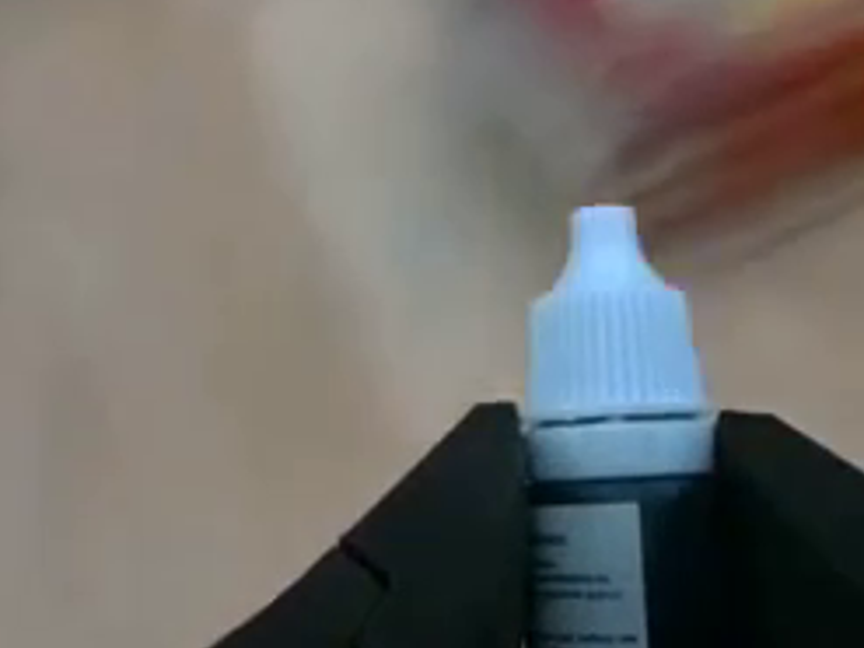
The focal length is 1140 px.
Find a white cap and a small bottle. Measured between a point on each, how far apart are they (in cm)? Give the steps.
White cap: pixel (610, 320), depth ≈ 10.0 cm
Small bottle: pixel (624, 544), depth ≈ 9.2 cm
Gap in the image plane ≈ 1.8 cm
Depth gap = 10.0 − 9.2 = 0.8 cm
Total distance = √(gap in the image plane² + depth gap²) = √(1.8² + 0.8²) = 2.0 cm
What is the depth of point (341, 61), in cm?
39.9
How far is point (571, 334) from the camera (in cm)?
10.1
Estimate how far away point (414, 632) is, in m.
0.064
